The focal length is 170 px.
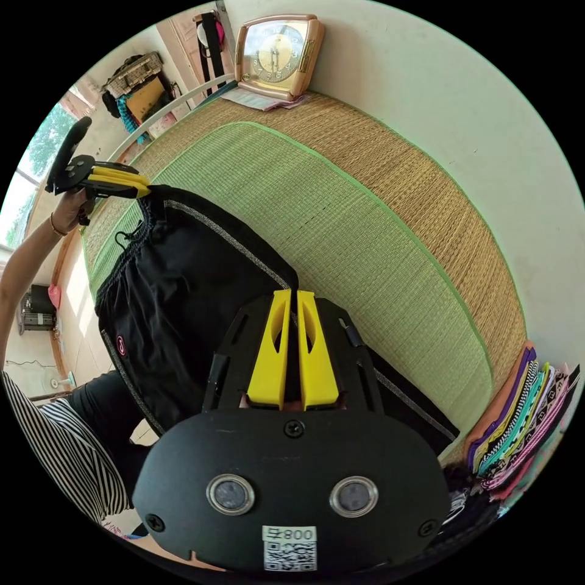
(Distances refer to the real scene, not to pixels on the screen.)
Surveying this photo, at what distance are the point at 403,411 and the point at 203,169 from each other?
57.9 cm

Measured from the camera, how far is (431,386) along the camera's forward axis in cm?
21.3

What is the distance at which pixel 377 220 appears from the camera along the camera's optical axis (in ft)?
0.766

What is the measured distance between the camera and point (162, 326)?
8.51 inches

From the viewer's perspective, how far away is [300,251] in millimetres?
238

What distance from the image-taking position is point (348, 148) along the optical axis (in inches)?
9.55

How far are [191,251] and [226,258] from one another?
2.69 inches

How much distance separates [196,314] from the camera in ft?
0.753

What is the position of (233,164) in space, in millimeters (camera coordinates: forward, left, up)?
(255, 118, 252)

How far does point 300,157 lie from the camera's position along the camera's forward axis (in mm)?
247

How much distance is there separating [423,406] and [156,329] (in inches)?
18.39

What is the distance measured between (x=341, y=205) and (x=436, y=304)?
22.1cm

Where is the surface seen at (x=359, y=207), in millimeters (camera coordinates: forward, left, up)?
(236, -102, 141)

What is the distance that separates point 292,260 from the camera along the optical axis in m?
0.238

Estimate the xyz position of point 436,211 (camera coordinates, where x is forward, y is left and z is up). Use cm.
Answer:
(22.6, -26.3, 16.0)

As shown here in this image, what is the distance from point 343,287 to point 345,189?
0.162 metres

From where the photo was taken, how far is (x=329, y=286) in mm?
233

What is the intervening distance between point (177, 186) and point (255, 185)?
18.3 centimetres
